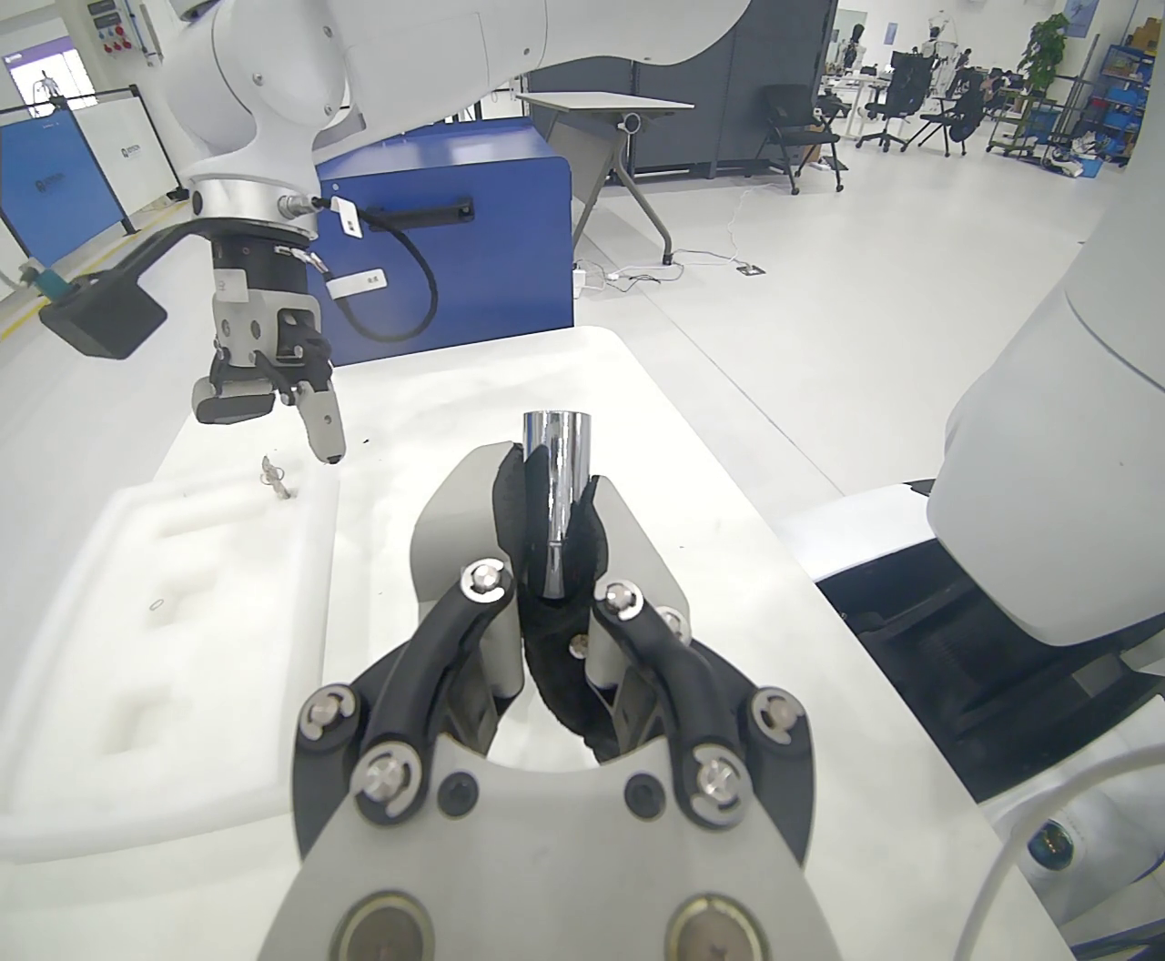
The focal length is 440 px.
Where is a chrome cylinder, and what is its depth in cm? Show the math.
Pixel: (556, 439)
Opposite edges: (557, 410), (557, 598)
Size in pixels = 598 − 410 = 188 px
Real size ≈ 5.2 cm
Depth = focal length × real size ÷ size in pixels = 440 × 5.2 ÷ 188 = 12.2 cm
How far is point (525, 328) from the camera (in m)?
0.694
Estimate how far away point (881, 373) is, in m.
1.683
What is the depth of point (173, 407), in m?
1.683
